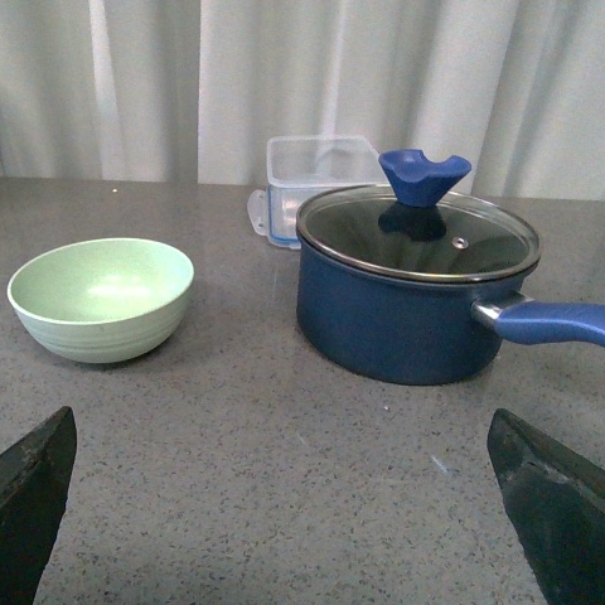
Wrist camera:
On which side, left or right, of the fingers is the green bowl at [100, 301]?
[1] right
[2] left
[2] left
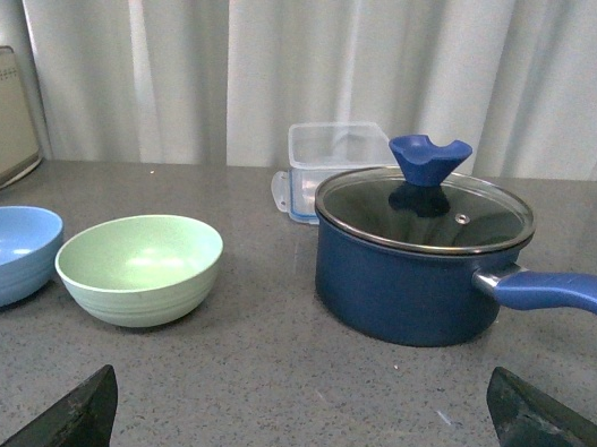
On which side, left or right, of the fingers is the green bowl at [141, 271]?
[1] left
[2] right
[1] left
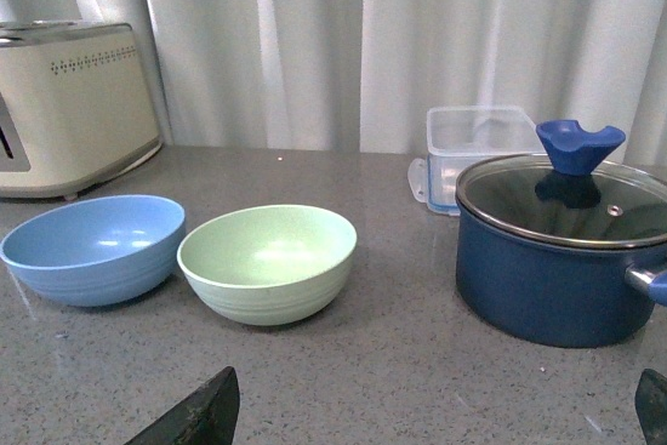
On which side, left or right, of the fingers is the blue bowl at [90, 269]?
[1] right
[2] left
[2] left
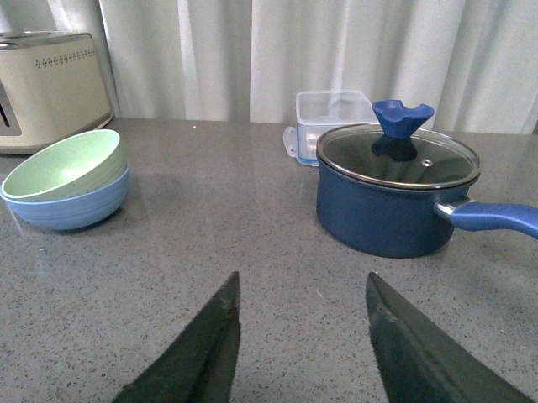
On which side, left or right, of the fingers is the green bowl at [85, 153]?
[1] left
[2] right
[1] left
